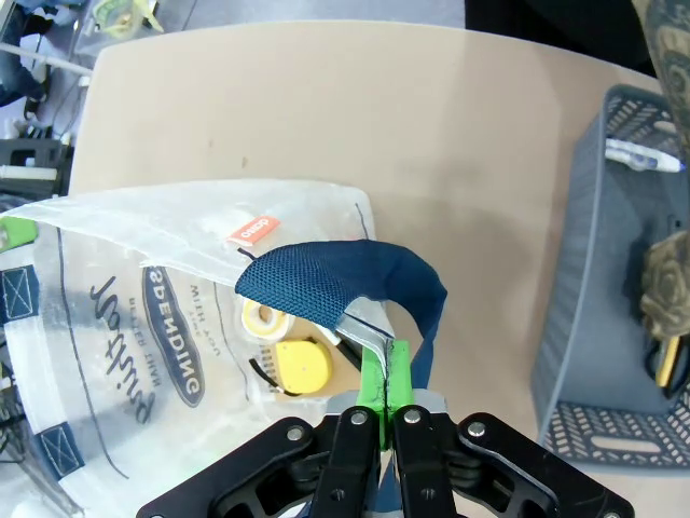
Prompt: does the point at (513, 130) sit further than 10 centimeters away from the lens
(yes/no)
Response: Yes.

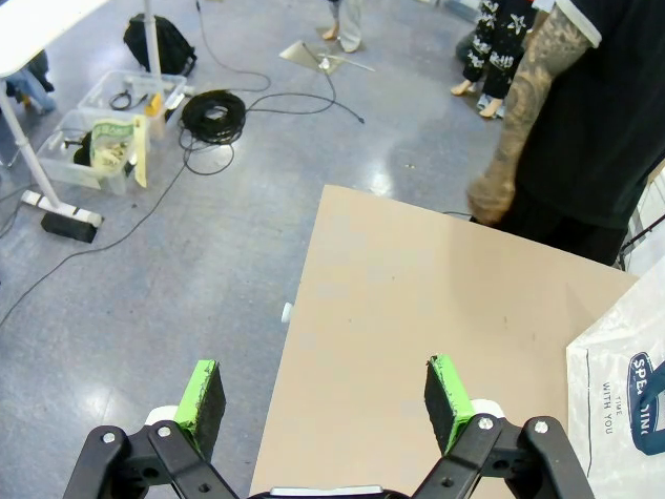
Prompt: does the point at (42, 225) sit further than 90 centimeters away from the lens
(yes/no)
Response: Yes.

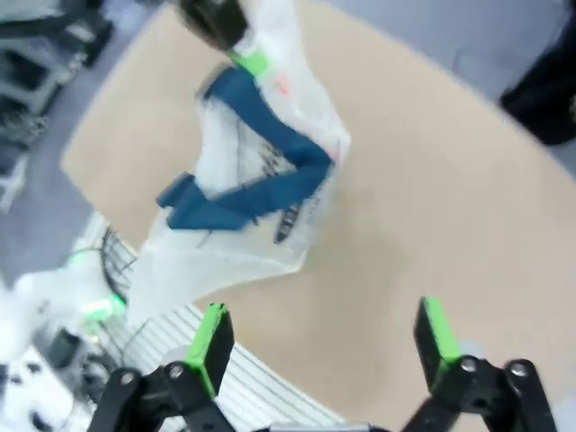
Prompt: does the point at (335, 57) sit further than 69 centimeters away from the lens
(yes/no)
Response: No.

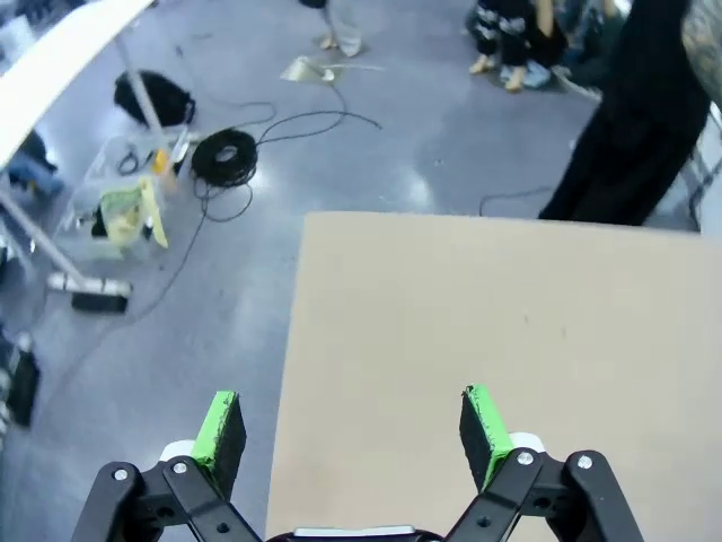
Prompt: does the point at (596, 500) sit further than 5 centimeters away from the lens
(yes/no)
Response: Yes.

